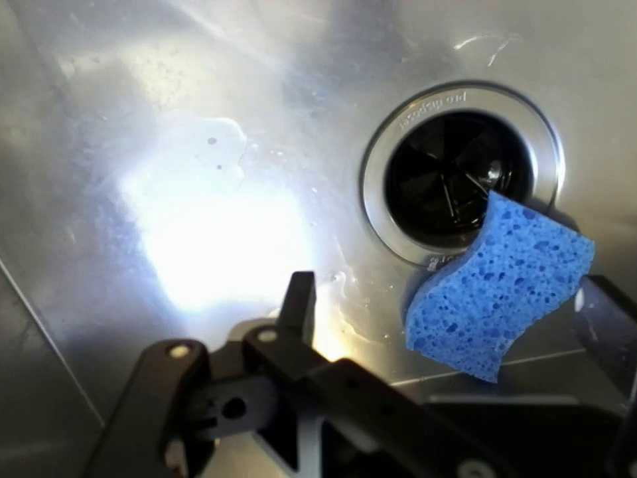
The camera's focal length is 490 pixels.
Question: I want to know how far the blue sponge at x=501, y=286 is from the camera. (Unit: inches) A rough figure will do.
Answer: roughly 11 in

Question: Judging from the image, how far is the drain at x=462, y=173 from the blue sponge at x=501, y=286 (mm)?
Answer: roughly 80 mm

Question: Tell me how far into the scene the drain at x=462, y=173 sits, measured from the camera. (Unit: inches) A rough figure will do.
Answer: roughly 12 in

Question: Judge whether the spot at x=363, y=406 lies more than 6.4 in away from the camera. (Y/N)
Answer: N

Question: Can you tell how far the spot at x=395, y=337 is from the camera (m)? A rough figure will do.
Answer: roughly 0.33 m

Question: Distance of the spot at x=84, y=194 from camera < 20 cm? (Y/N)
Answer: N

